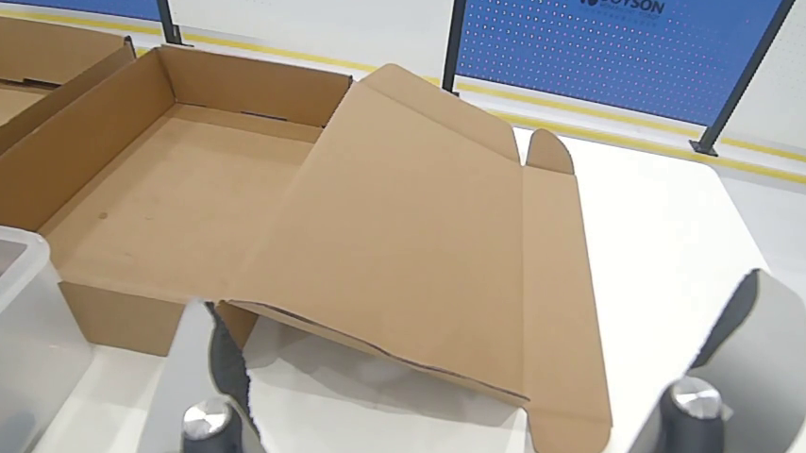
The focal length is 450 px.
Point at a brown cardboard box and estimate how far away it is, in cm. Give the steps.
Location: (404, 235)
Endpoints: (17, 144), (593, 295)
Apparent size = sqrt((593 - 17)^2 + (295 - 144)^2) = 595 px
True size ≈ 48.1 cm
Distance from the camera = focal length * true size / apparent size = 450 * 48.1 / 595 = 36.4 cm
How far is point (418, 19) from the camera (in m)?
2.201
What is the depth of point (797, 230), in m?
2.016
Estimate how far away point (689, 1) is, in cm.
203.1
